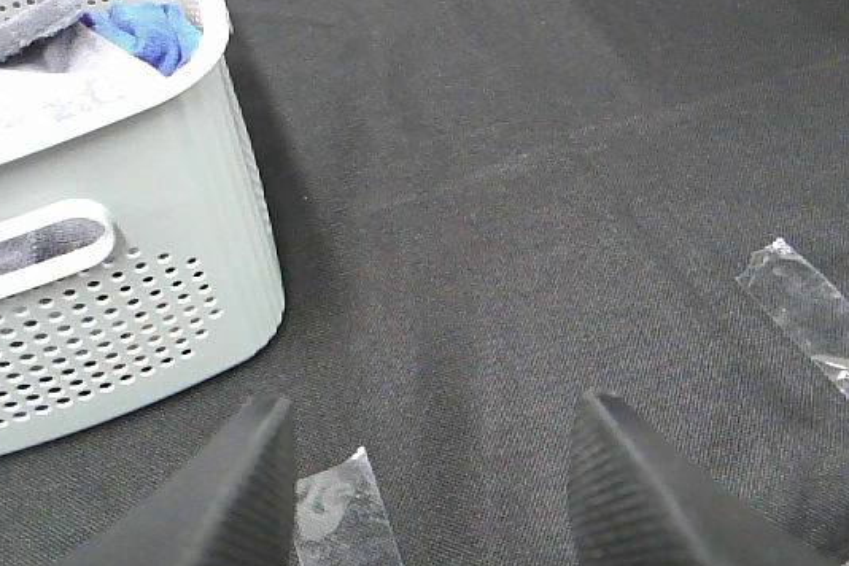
Q1. What's the left-right, up-down, front-back correction to get the jaws on the tape strip at pixel column 348, row 550? No need to be exact.
A1. 4 cm to the left, 20 cm down, 20 cm forward

Q2. Is the grey perforated basket at pixel column 131, row 310 right of the gripper or left of it?
A2. left

Q3. Robot, how far forward along the gripper's axis is the grey perforated basket at pixel column 131, row 310 from your fingertips? No need to be exact.
A3. 23 cm

